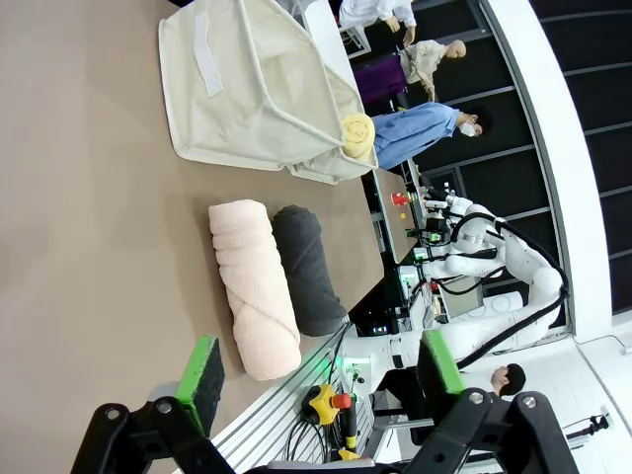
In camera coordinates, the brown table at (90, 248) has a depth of 272 mm.
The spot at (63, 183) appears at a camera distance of 255 mm.
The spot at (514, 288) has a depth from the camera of 4034 mm.
